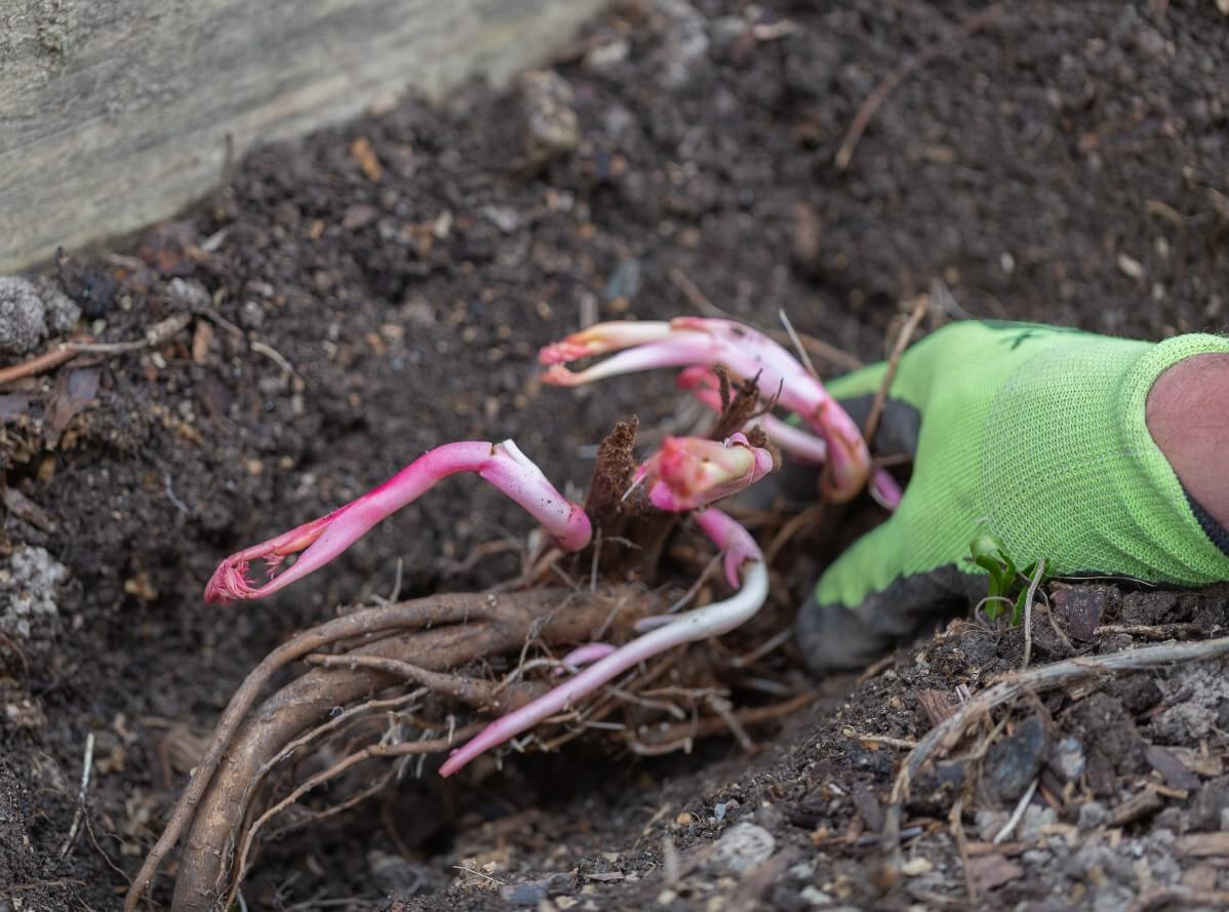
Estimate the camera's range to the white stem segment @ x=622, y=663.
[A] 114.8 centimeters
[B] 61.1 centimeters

[B]

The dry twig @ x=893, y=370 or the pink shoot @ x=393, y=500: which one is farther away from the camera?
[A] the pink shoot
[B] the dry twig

[B]

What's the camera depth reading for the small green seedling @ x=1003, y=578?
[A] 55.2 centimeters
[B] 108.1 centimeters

[A]

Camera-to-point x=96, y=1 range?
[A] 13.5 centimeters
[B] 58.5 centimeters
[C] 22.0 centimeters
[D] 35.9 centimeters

[B]

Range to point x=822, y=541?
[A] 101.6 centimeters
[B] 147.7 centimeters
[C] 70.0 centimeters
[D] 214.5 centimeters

[C]

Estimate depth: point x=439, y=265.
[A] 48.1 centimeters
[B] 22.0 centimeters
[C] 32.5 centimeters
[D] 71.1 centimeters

[D]

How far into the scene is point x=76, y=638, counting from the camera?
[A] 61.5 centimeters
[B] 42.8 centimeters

[A]

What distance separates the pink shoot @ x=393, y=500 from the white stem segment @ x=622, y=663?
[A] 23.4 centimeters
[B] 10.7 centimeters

[B]

